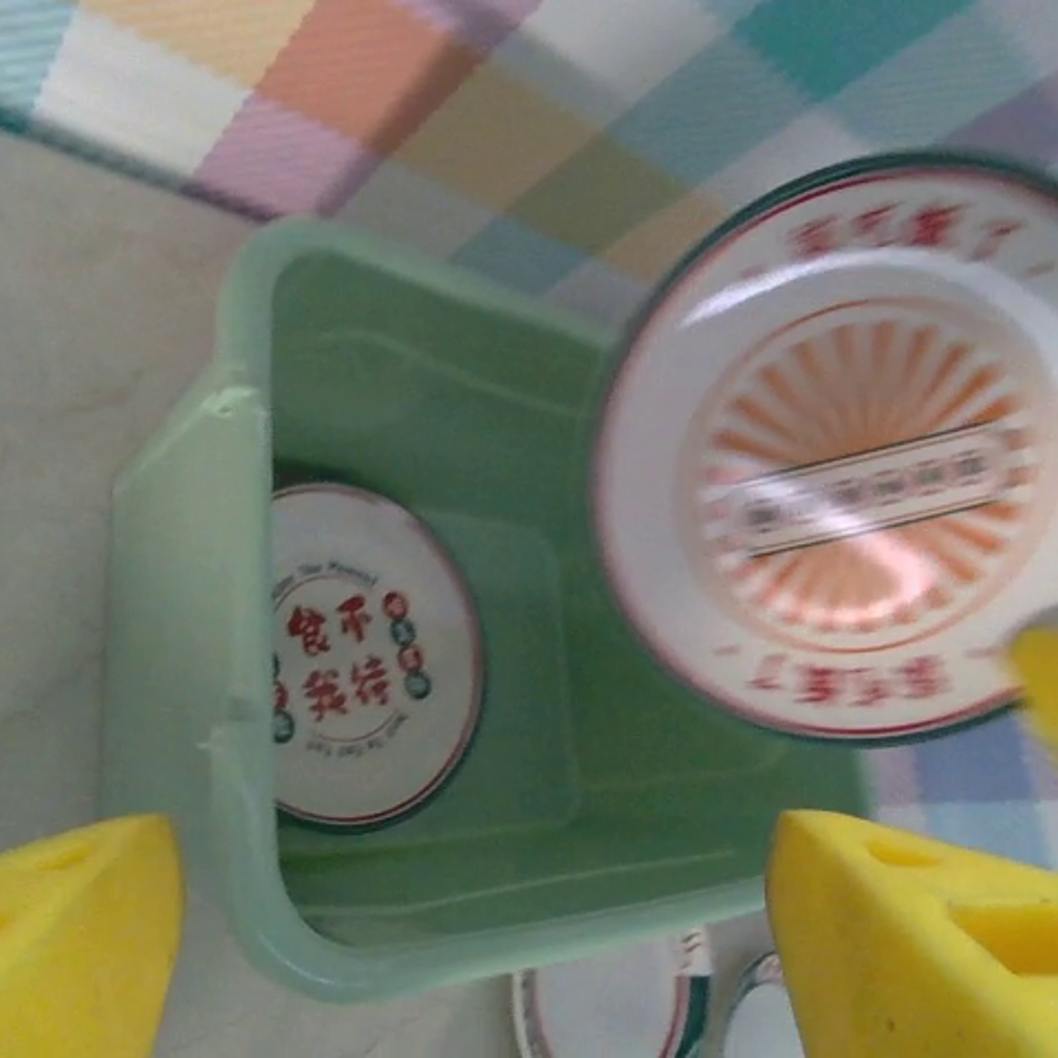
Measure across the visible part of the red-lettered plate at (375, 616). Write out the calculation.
True size ≈ 17.4 cm
Edge pixels: (374, 498), (380, 826)
Size in pixels = √((380 - 374)² + (826 - 498)²) = 328 px
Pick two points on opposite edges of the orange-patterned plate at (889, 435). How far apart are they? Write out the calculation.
True size ≈ 17.5 cm
Edge pixels: (889, 157), (889, 735)
Size in pixels = 735 - 157 = 578 px
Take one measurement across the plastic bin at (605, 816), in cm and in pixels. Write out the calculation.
True size ≈ 23.7 cm
Edge pixels: (218, 340), (580, 954)
Size in pixels = √((580 - 218)² + (954 - 340)²) = 713 px
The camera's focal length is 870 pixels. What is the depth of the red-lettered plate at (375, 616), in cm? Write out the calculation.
Distance from the camera = focal length · true size / size in pixels = 870 · 17.4 / 328 = 46.2 cm
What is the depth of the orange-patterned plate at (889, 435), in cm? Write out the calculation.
Distance from the camera = focal length · true size / size in pixels = 870 · 17.5 / 578 = 26.3 cm
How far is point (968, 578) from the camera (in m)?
0.276
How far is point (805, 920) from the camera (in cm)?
8.4
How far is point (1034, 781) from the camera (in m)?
0.674
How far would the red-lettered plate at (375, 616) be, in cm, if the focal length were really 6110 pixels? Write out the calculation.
Distance from the camera = focal length · true size / size in pixels = 6110 · 17.4 / 328 = 324.1 cm
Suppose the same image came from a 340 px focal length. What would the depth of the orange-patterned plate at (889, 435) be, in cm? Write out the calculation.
Distance from the camera = focal length · true size / size in pixels = 340 · 17.5 / 578 = 10.3 cm
